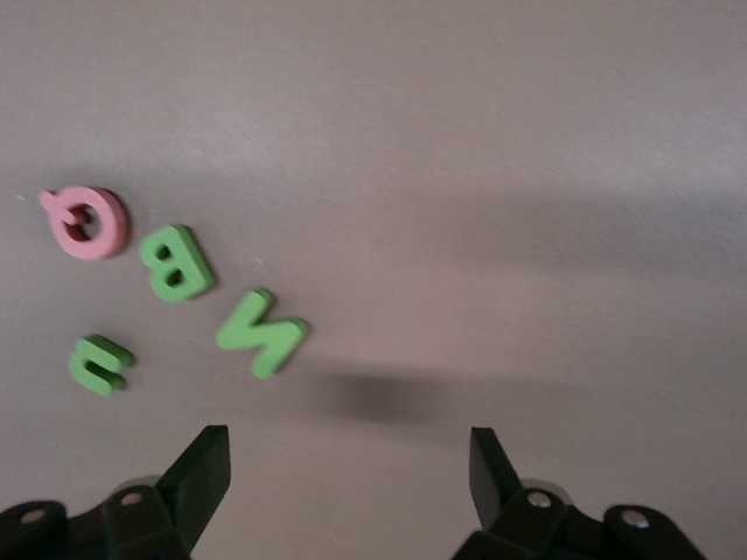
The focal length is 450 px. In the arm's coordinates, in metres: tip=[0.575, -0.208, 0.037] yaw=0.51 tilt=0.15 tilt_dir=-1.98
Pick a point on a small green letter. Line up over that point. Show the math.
Small green letter: at (97, 358)
Spot straight below the gripper: (366, 402)
Error right in the picture ~ -0.128 m
Error up in the picture ~ 0.020 m
Picture right, in the arm's axes = (cos(yaw), sin(yaw)) = (cos(0.51), sin(0.51)) = (0.873, 0.488)
Picture up, in the arm's axes = (-sin(yaw), cos(yaw)) = (-0.488, 0.873)
Move = error right * picture right + error up * picture up = -0.128 * (0.873, 0.488) + 0.020 * (-0.488, 0.873) = (-0.122, -0.045) m
Goal = tip + move = (0.575, -0.208) + (-0.122, -0.045) = (0.453, -0.253) m
Length of the move = sqrt((-0.122)**2 + (-0.045)**2) = 0.130 m
Already lined up (within 0.02 m)? 0.130 >= 0.02, so no
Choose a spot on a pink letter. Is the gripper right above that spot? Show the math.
Pink letter: at (63, 204)
Spot straight below the gripper: (366, 402)
Error right in the picture ~ -0.133 m
Error up in the picture ~ 0.093 m
Picture right, in the arm's axes = (cos(yaw), sin(yaw)) = (cos(0.51), sin(0.51)) = (0.873, 0.488)
Picture up, in the arm's axes = (-sin(yaw), cos(yaw)) = (-0.488, 0.873)
Move = error right * picture right + error up * picture up = -0.133 * (0.873, 0.488) + 0.093 * (-0.488, 0.873) = (-0.161, 0.016) m
Goal = tip + move = (0.575, -0.208) + (-0.161, 0.016) = (0.414, -0.192) m
Length of the move = sqrt((-0.161)**2 + 0.016**2) = 0.162 m
Lined up (within 0.02 m)? 0.162 >= 0.02, so no
